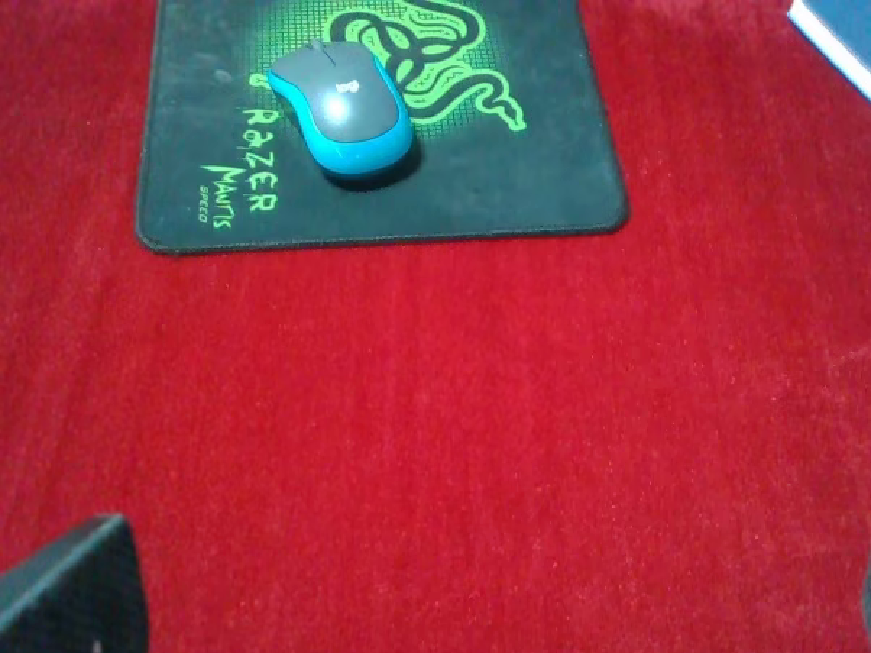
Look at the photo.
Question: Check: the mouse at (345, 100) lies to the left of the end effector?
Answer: yes

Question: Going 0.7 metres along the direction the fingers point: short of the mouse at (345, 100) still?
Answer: no

